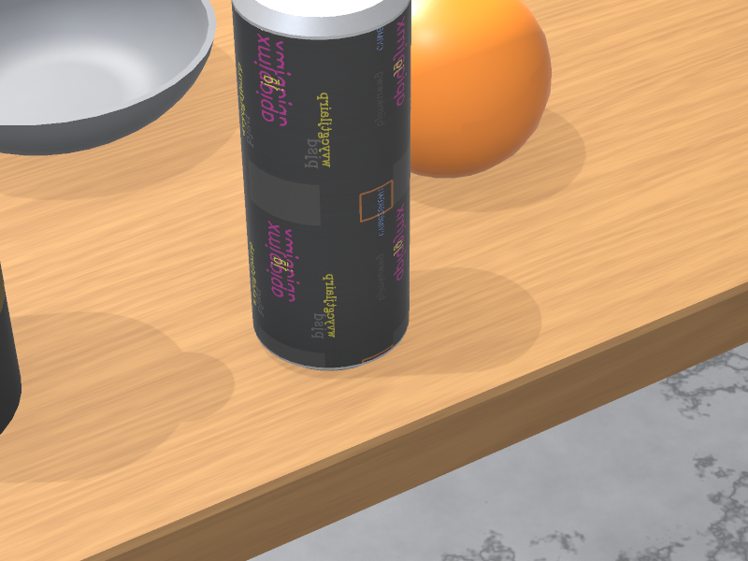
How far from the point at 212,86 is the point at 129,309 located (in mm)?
144

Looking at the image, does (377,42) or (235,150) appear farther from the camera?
(235,150)

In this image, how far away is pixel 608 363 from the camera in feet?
1.936

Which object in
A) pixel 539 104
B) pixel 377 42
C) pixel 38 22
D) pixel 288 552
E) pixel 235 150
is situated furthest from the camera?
pixel 288 552

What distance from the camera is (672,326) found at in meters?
0.598

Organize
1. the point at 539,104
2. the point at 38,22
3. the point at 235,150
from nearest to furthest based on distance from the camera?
the point at 539,104 < the point at 235,150 < the point at 38,22

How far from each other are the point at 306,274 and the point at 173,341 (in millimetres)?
67

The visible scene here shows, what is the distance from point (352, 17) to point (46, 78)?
0.830ft

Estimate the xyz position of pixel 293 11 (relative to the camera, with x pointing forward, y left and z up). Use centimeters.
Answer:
(49.3, 2.3, 7.6)

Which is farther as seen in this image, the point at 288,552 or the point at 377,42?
the point at 288,552

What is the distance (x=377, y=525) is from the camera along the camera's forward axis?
144.5 centimetres

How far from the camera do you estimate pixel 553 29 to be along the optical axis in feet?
2.446

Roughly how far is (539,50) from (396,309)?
0.124 m

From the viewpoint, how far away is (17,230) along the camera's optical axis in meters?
0.636

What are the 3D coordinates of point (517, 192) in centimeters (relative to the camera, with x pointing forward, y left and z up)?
(65.3, -5.4, 3.3)

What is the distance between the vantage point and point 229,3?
2.510ft

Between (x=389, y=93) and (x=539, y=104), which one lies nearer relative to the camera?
(x=389, y=93)

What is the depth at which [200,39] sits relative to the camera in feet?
2.270

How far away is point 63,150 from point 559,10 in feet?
0.775

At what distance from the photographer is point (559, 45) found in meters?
0.735

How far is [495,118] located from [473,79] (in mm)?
17

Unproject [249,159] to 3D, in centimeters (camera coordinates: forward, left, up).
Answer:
(53.3, 3.8, 3.7)

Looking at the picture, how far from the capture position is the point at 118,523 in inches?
20.55
